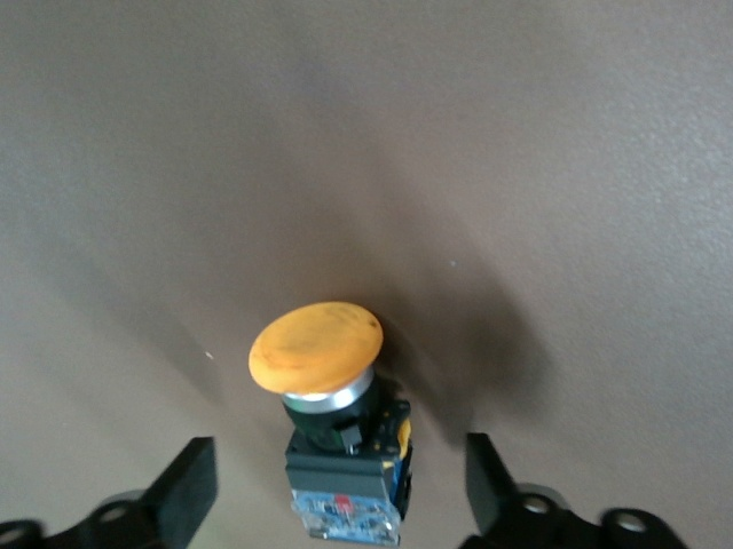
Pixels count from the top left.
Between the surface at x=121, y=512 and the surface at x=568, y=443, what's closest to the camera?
the surface at x=121, y=512
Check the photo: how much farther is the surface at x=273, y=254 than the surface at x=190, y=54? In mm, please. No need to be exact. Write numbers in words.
twenty-one millimetres
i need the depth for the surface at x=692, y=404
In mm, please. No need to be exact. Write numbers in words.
one hundred twenty-eight millimetres
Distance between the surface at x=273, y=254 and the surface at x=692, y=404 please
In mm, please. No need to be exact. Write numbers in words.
one hundred thirty-three millimetres
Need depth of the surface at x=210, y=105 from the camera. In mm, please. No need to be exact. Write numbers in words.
one hundred twenty-four millimetres
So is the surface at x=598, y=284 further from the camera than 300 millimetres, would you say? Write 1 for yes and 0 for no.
0
